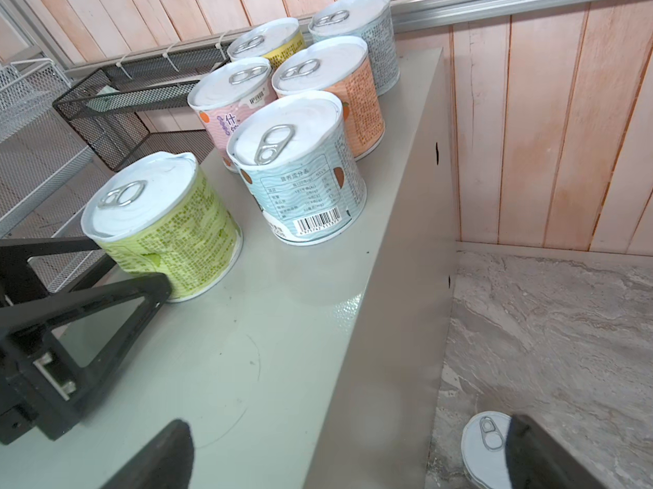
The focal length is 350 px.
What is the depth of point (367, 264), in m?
0.206
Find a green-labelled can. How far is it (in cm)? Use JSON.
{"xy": [160, 225], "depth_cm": 19.8}
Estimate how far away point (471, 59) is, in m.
0.446
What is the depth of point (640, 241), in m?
0.535
